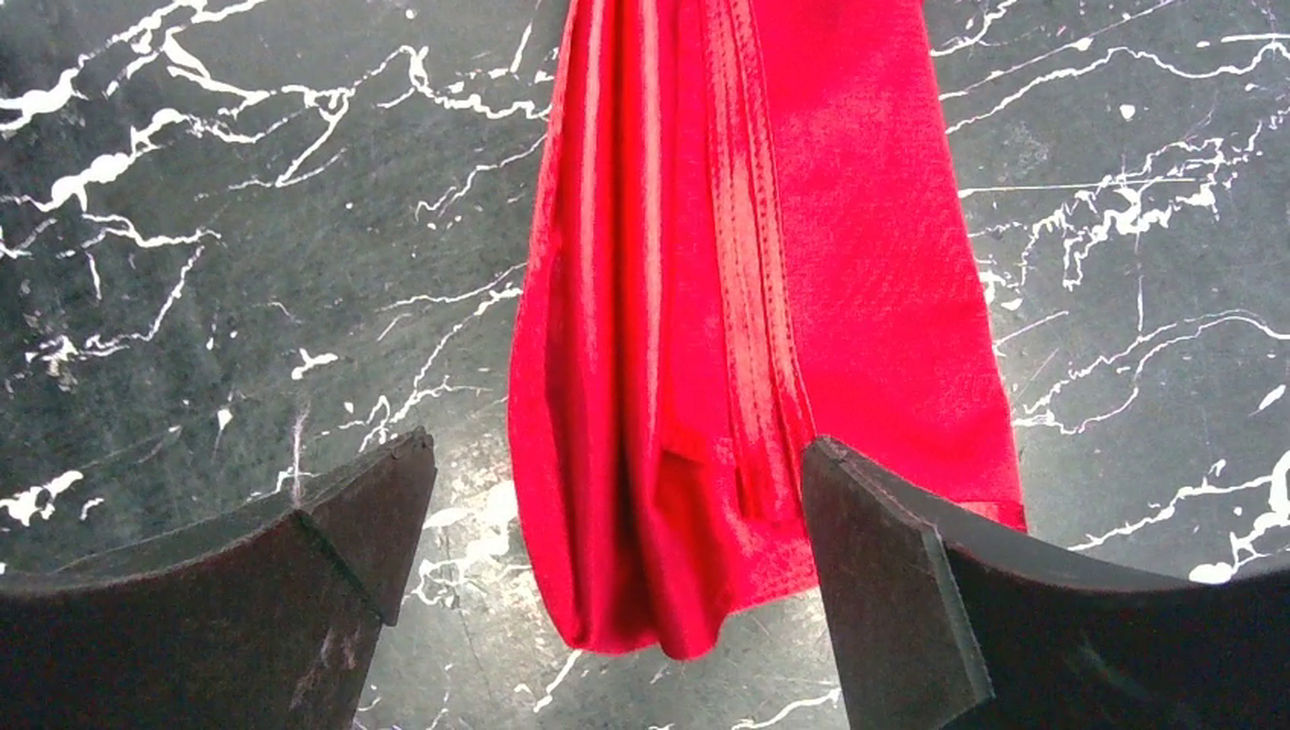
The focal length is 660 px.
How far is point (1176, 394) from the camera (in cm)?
20.8
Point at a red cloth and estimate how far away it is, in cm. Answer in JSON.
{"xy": [755, 304], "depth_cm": 20.5}
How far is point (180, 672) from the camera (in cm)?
6.8
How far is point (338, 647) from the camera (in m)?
0.103
